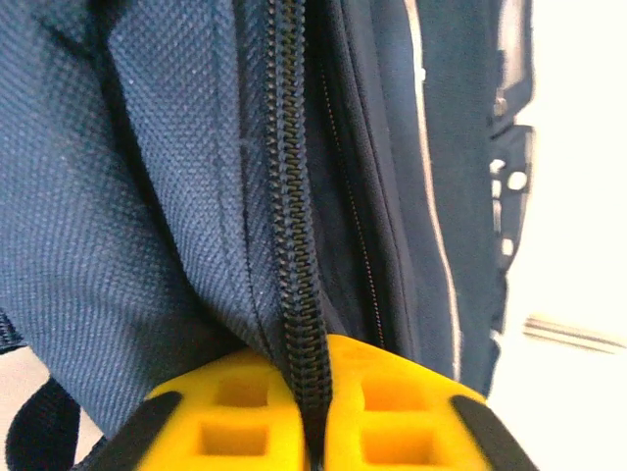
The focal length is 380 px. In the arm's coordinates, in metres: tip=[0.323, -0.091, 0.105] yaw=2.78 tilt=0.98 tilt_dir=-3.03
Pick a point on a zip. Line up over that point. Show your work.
Zip: at (297, 264)
Where the gripper would land: (300, 347)
Error right in the image ≈ -0.025 m
Error up in the image ≈ 0.029 m
Image right, in the arm's axes = (cos(yaw), sin(yaw)) = (cos(2.78), sin(2.78)) = (-0.935, 0.354)
Image up, in the arm's axes = (-sin(yaw), cos(yaw)) = (-0.354, -0.935)
Move = error right × image right + error up × image up = -0.025 × (-0.935, 0.354) + 0.029 × (-0.354, -0.935) = (0.013, -0.036) m
New position = tip + move = (0.323, -0.091) + (0.013, -0.036) = (0.336, -0.127) m
Length of the move = √(0.013² + (-0.036)²) = 0.038 m
Lined up to begin with (within 0.02 m)? 0.038 ≥ 0.02, so no
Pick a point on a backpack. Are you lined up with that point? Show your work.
Backpack: at (270, 176)
Where the gripper would land: (300, 347)
Error right in the image ≈ -0.028 m
Error up in the image ≈ 0.043 m
Image right, in the arm's axes = (cos(yaw), sin(yaw)) = (cos(2.78), sin(2.78)) = (-0.935, 0.354)
Image up, in the arm's axes = (-sin(yaw), cos(yaw)) = (-0.354, -0.935)
Move = error right × image right + error up × image up = -0.028 × (-0.935, 0.354) + 0.043 × (-0.354, -0.935) = (0.011, -0.050) m
New position = tip + move = (0.323, -0.091) + (0.011, -0.050) = (0.334, -0.141) m
Length of the move = √(0.011² + (-0.050)²) = 0.051 m
Lined up (within 0.02 m)? 0.051 ≥ 0.02, so no
